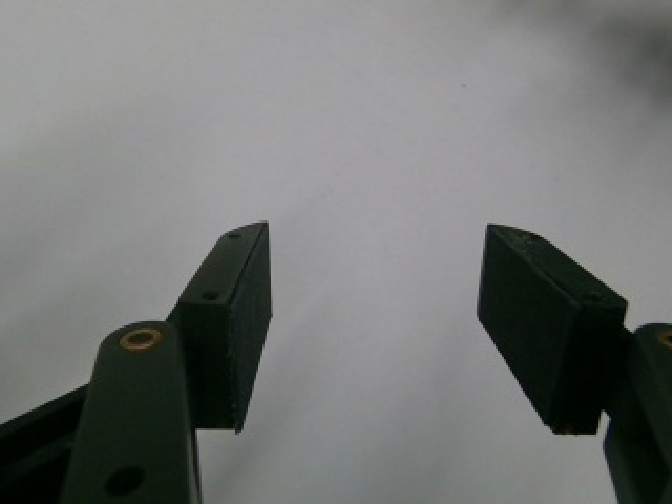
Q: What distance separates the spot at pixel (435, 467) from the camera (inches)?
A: Its depth is about 6.1 in.
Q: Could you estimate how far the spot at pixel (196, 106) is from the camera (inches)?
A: 7.5 in from the camera.
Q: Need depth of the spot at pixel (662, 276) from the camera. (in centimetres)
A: 21.7 cm or so.
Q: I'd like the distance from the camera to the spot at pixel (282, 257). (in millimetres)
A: 173 mm.
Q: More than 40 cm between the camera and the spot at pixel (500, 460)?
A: No.
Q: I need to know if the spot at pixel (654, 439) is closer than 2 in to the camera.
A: No.
